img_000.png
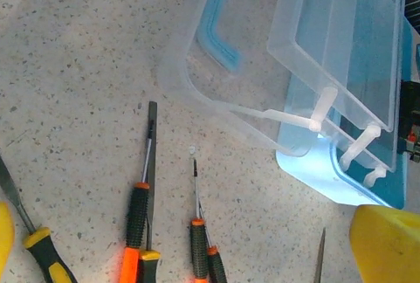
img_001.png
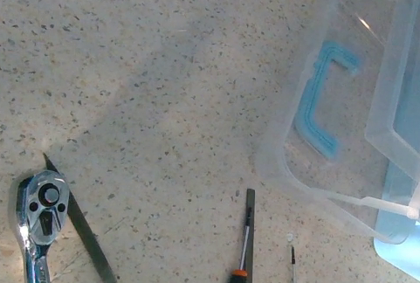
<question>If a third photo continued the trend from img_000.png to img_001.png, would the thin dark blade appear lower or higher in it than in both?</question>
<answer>Lower.</answer>
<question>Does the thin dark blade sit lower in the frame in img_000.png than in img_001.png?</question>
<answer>No.</answer>
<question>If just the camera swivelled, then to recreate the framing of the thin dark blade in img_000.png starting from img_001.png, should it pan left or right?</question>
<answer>Right.</answer>
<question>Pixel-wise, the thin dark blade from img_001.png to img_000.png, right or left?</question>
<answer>Left.</answer>
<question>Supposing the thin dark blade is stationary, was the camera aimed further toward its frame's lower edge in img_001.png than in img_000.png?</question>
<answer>No.</answer>
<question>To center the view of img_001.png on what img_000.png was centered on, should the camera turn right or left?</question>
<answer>Right.</answer>
